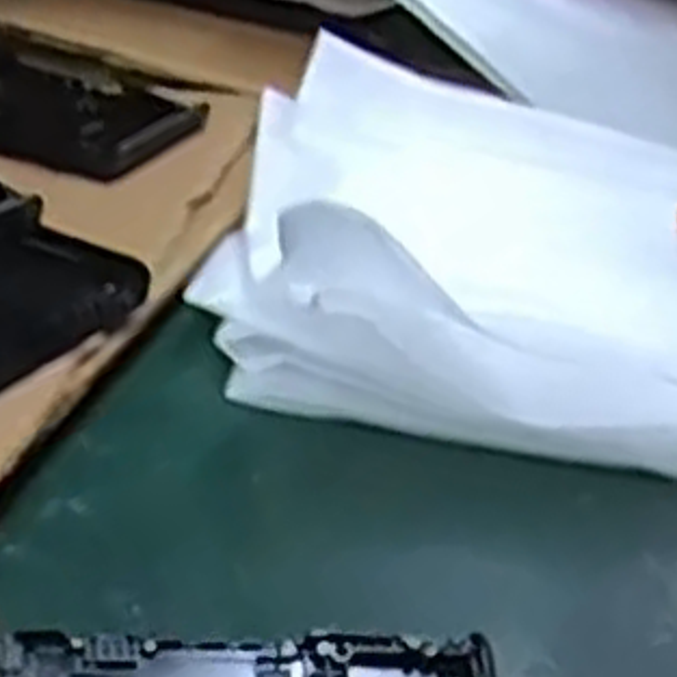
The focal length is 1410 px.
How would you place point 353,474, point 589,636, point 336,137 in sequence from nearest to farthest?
1. point 589,636
2. point 353,474
3. point 336,137

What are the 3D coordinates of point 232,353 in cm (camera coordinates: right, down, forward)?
(-4.1, 0.6, 54.7)

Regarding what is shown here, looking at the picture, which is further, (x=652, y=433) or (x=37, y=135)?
(x=37, y=135)

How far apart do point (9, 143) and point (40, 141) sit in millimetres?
14

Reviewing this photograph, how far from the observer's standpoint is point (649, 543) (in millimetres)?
484

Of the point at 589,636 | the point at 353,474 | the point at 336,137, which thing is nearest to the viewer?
the point at 589,636

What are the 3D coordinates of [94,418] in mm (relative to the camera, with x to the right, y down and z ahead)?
(-87, 29, 506)

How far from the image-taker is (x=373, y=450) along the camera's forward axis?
513mm

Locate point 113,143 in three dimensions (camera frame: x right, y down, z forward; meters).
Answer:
(-0.103, -0.087, 0.663)

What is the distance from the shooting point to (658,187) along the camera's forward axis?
651 millimetres

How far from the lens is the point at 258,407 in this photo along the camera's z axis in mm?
528

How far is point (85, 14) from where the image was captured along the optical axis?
0.795m

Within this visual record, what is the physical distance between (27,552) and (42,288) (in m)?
0.122

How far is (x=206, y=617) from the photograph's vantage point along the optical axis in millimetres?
424

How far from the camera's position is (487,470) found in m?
0.507

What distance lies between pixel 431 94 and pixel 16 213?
20.6 cm

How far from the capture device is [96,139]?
0.664 meters

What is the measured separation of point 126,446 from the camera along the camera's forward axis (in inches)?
19.58

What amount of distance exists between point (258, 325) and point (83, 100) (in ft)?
0.698

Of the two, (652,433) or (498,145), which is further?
(498,145)

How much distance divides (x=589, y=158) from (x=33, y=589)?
348 mm

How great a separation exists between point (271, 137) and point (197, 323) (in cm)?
10.7

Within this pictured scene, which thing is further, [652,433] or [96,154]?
[96,154]
